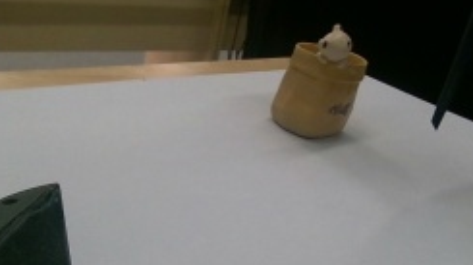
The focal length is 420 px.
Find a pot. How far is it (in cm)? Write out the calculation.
Location: (317, 93)
Edge pixels: (301, 136), (328, 60)
Size in pixels = √((328 - 301)² + (136 - 60)²) = 81 px
Real size ≈ 7.5 cm
Depth = focal length × real size / size in pixels = 420 × 7.5 / 81 = 38.9 cm
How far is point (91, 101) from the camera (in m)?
0.389
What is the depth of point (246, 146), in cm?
37.8
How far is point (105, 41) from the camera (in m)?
1.688
